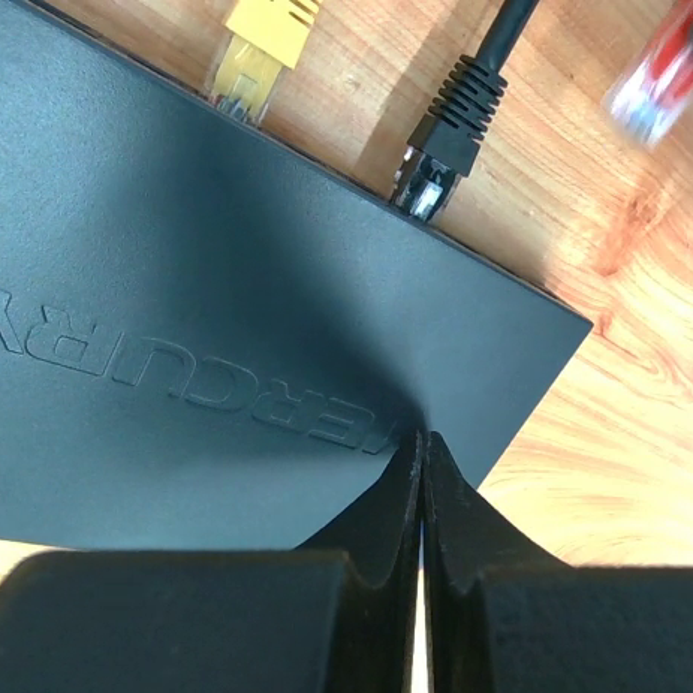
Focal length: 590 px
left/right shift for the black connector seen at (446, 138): right 0.6 centimeters
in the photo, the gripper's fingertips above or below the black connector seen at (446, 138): below
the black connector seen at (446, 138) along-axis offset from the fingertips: 3.4 centimeters
